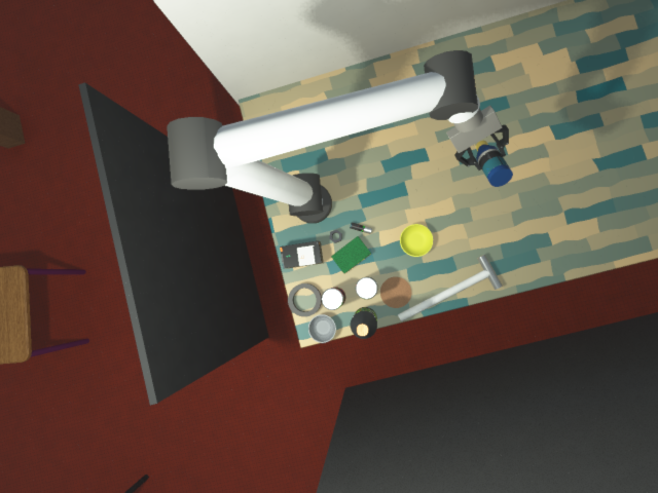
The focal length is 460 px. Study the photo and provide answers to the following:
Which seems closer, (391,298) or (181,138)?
(181,138)

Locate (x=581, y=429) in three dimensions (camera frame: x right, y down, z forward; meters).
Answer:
(0.656, 0.477, 1.205)

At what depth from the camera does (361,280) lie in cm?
137.1

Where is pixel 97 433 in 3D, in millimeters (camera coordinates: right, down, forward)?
(-1254, 1015, 2508)

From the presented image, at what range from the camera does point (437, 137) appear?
1.494m

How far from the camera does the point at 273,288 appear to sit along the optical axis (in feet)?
8.056

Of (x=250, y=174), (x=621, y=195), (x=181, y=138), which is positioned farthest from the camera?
(x=621, y=195)

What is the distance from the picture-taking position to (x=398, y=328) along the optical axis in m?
2.377

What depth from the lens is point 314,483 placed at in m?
2.375

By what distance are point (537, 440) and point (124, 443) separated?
2150mm

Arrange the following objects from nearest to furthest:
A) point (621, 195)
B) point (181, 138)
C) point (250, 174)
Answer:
point (181, 138) → point (250, 174) → point (621, 195)

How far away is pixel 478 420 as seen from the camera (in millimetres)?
1457

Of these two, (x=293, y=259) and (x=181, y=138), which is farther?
(x=293, y=259)

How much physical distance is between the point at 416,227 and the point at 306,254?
358 mm

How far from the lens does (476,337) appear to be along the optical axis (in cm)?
233.5

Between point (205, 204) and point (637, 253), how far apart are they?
1594 mm

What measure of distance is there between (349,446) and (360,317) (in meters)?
0.532

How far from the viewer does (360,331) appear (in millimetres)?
1185

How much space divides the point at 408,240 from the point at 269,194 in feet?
1.826

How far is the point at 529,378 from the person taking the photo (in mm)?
1744

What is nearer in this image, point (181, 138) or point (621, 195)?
point (181, 138)

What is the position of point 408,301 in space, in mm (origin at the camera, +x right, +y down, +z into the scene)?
(252, 174, 1469)

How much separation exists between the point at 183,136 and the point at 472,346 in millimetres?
1943
